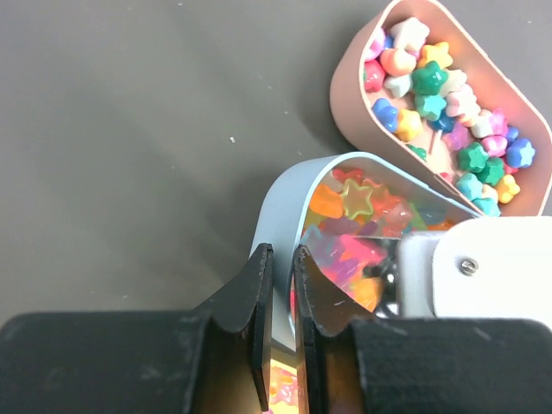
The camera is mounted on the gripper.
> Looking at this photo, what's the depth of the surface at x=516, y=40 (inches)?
Around 12.3 in.
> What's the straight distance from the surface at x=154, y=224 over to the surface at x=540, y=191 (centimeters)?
~28.2 cm
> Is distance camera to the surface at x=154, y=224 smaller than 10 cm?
no
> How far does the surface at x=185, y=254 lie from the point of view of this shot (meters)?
The camera is 0.194 m from the surface at x=185, y=254.
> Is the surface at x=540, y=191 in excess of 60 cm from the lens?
no
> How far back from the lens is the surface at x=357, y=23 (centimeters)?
Depth: 24.2 cm.
